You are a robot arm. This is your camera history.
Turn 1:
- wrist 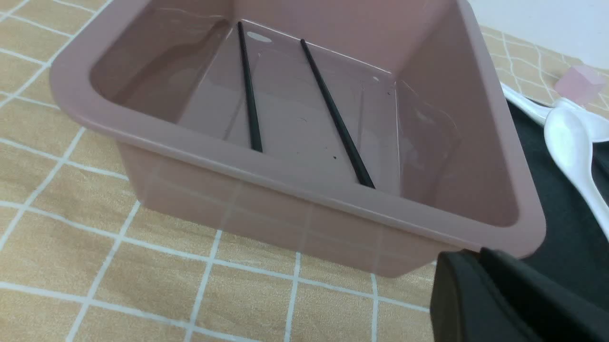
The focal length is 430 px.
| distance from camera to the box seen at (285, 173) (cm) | 17 |
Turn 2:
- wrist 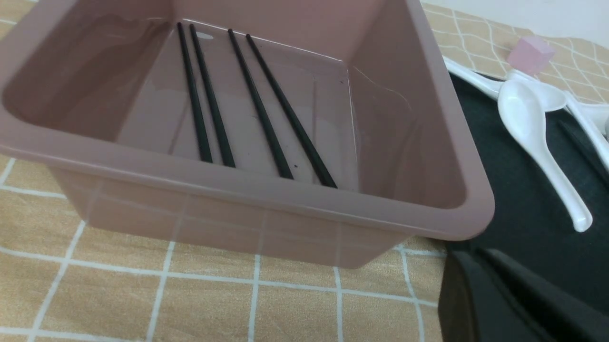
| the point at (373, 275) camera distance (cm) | 26 |
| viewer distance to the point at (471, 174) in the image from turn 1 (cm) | 25 |
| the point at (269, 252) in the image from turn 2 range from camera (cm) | 24 |
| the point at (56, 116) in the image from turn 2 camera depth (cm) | 21 |
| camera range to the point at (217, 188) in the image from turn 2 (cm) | 16 |
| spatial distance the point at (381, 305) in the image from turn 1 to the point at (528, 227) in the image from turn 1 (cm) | 9 |
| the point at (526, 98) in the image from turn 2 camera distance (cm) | 41 |
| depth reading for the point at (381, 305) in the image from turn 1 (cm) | 25 |
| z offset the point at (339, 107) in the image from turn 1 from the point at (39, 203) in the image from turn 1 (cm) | 14 |
